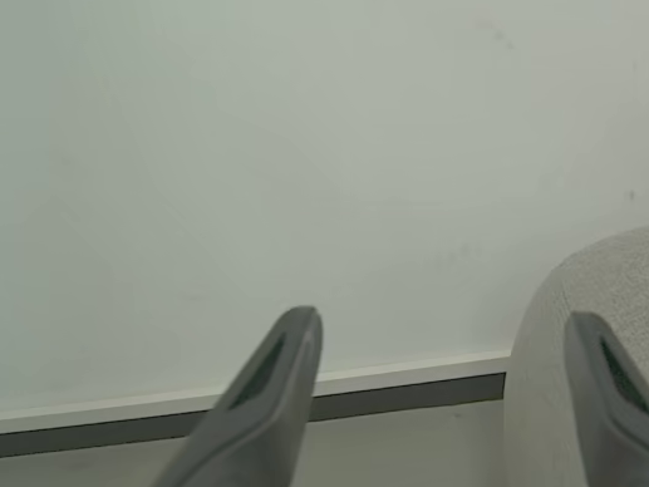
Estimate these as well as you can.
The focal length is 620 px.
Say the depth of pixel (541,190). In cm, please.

Somewhere near 60.6 centimetres.

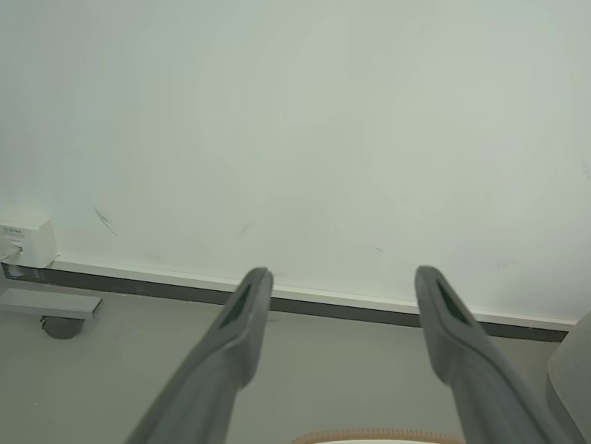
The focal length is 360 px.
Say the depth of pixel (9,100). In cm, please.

Somewhere near 63.5 centimetres.

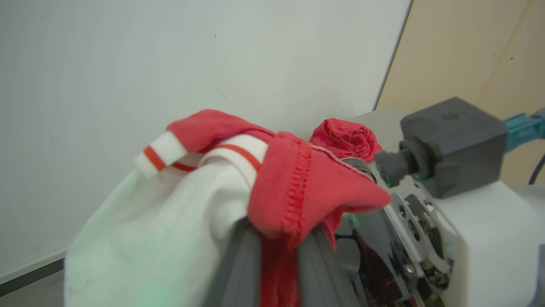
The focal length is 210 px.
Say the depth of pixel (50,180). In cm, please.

Somewhere near 46.2 centimetres.

